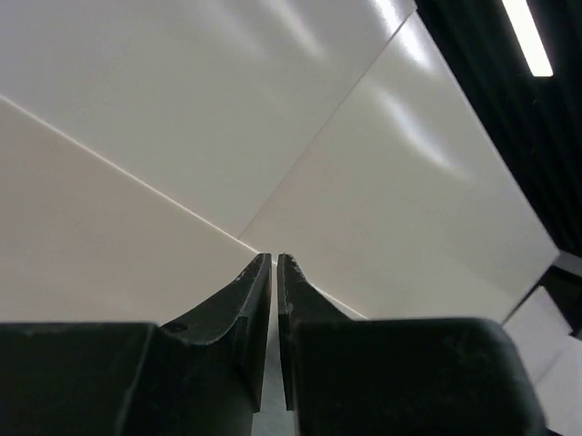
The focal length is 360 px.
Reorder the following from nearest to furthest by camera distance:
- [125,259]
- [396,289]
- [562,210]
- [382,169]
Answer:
[125,259]
[382,169]
[396,289]
[562,210]

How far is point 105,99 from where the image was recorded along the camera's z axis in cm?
57.6

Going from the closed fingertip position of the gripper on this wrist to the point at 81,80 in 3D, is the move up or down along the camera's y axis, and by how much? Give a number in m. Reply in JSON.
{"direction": "up", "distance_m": 0.241}

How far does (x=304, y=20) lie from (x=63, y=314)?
2.366 feet

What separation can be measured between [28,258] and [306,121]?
57.9 cm

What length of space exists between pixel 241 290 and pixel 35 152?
61.1 cm

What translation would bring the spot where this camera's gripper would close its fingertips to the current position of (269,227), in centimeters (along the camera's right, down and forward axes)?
(-2.8, -0.6, 64.9)

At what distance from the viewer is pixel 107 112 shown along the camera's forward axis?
22.98 inches

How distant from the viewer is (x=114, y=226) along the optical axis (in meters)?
0.647

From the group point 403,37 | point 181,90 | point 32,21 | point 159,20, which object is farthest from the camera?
point 403,37

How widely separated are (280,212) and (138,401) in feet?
2.488

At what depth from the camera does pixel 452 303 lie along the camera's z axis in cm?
119.9

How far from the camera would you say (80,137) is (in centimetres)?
58.0

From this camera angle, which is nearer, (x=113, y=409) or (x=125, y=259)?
(x=113, y=409)

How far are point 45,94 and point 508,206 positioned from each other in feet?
4.165

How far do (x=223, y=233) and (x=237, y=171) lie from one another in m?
0.136

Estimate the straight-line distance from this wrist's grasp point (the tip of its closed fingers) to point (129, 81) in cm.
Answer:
55.9

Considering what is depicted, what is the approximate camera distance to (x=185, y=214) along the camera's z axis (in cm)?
69.8

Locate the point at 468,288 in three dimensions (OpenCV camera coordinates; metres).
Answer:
(0.634, 0.225, 1.209)

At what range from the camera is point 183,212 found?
69.4 centimetres

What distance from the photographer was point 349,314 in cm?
97.8

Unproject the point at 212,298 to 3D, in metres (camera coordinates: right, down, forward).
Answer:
(-0.020, 0.021, 0.097)

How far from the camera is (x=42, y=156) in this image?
1.849 ft

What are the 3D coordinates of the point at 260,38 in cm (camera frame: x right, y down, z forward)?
(-4.4, -33.9, 64.6)

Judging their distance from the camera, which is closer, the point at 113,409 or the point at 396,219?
the point at 113,409

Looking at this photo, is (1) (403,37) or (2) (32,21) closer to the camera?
(2) (32,21)

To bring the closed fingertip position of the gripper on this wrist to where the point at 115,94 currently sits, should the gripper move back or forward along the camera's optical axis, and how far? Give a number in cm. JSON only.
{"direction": "forward", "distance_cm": 42.9}
